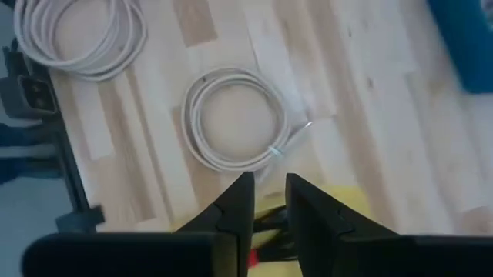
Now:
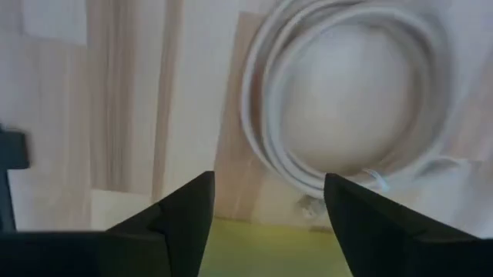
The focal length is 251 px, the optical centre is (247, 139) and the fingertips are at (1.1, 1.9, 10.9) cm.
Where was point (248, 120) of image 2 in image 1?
[195, 152]
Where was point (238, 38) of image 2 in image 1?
[174, 120]
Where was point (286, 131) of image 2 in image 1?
[216, 148]
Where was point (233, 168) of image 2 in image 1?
[203, 179]
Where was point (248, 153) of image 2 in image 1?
[204, 168]
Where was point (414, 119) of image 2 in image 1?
[277, 113]
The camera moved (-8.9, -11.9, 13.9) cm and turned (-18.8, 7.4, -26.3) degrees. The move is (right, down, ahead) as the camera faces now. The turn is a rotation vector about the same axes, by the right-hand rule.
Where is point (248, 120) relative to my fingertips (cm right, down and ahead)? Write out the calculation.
Same point in image 1: (195, 152)
Lens distortion: small
Corrected for the turn = (195, 152) rotated by (18.8, -7.4, 26.3) degrees = (176, 34)
Shift in y = 34 - 120 = -86 px
Pixels from centre = 34 - 139 = -105 px
Depth = (focal length × move down - pixels from centre × move ahead) / shift = (251 × (-11.9) - (-105) × 13.9) / (-86) = (-2986.9 - (-1459.5)) / (-86) = -1527.4 / (-86) = 17.8 cm
Right of the camera = (x - centre x) × depth / focal length = (248 - 247) × 17.8 / 251 = 0.1 cm
Down from the camera = (y - centre y) × depth / focal length = (120 - 139) × 17.8 / 251 = -1.3 cm
From the fingertips = (right, down, depth) - fingertips = (0.1, -1.3, 17.8) - (1.1, 1.9, 10.9) = (-1.0, -3.2, 6.9) cm
Between the fingers? no
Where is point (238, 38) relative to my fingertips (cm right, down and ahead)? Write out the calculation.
Same point in image 1: (174, 120)
Lens distortion: small
Corrected for the turn = (174, 120) rotated by (18.8, -7.4, 26.3) degrees = (167, -13)
Shift in x = 167 - 238 = -71 px
Pixels from centre = 167 - 247 = -80 px
Depth = (focal length × move right - pixels from centre × move ahead) / shift = (251 × (-8.9) - (-80) × 13.9) / (-71) = (-2233.9 - (-1112)) / (-71) = -1121.9 / (-71) = 15.8 cm
Right of the camera = (x - centre x) × depth / focal length = (238 - 247) × 15.8 / 251 = -0.6 cm
Down from the camera = (y - centre y) × depth / focal length = (38 - 139) × 15.8 / 251 = -6.4 cm
From the fingertips = (right, down, depth) - fingertips = (-0.6, -6.4, 15.8) - (1.1, 1.9, 10.9) = (-1.7, -8.3, 4.9) cm
Between the fingers? no
